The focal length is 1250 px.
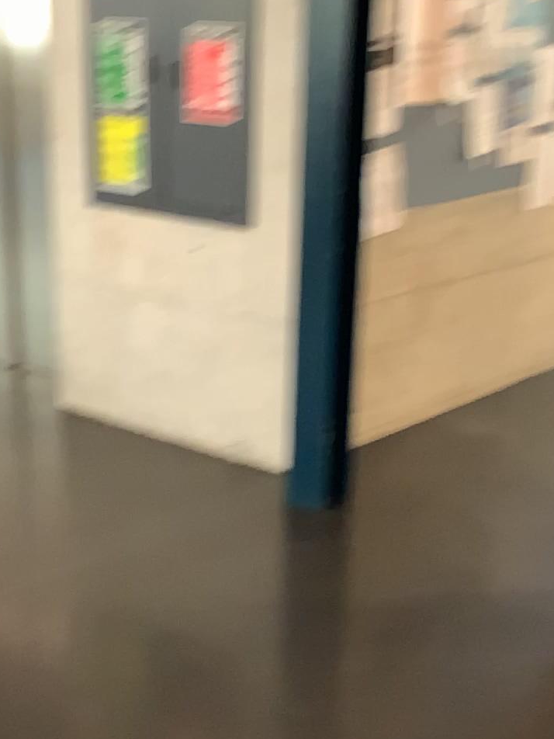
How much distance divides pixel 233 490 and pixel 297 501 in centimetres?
31

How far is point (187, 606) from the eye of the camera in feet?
10.9

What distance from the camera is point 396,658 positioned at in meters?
3.08

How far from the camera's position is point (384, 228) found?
4.49 m

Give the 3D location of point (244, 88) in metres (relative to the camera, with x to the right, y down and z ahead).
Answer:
(-0.11, -0.92, 4.19)

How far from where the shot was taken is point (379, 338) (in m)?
4.62

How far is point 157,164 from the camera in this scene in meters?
4.52

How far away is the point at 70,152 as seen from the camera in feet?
15.8

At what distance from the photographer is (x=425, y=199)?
469 cm

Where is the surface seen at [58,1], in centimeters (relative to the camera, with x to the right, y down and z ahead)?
(-80, -135, 472)

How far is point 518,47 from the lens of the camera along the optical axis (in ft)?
16.8

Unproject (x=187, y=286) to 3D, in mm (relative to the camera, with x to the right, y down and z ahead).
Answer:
(-325, -297, 4541)

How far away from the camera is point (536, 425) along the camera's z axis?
4.93 metres
